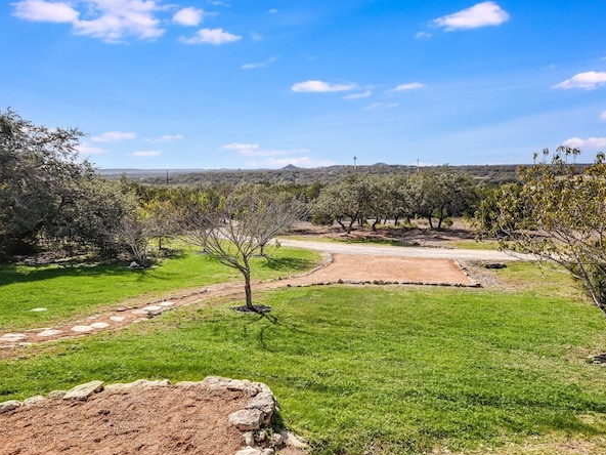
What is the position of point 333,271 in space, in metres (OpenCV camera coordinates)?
(1.81, 2.60, 24.25)

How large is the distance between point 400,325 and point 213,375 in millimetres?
6758

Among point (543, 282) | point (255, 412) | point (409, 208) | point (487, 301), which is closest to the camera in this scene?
point (255, 412)

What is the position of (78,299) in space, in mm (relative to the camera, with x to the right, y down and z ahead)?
(-8439, 2712, 15447)

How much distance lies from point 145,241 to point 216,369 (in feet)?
63.4

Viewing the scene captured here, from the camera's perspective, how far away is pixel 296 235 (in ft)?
140

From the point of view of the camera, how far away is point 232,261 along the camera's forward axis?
44.4 feet

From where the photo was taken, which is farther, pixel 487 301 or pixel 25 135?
pixel 25 135

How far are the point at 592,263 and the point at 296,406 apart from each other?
8.56m

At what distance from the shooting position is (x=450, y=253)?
29.7 meters

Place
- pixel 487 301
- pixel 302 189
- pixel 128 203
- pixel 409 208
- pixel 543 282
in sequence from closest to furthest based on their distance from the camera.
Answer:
pixel 487 301, pixel 543 282, pixel 128 203, pixel 409 208, pixel 302 189

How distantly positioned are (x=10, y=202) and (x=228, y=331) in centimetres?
1893

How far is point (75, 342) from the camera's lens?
10.5 meters

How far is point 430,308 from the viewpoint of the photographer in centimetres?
1507

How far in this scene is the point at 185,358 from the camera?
924 cm

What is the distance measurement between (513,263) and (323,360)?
801 inches

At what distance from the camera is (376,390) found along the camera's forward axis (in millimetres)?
8064

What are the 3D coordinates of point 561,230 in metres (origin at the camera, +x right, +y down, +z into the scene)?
(6.75, 0.07, 10.47)

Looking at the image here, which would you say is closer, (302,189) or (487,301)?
(487,301)

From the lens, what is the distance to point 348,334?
1175 centimetres

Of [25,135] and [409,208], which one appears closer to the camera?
[25,135]

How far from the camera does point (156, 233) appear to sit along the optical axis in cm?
2543

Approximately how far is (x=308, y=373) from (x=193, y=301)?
8.35 metres
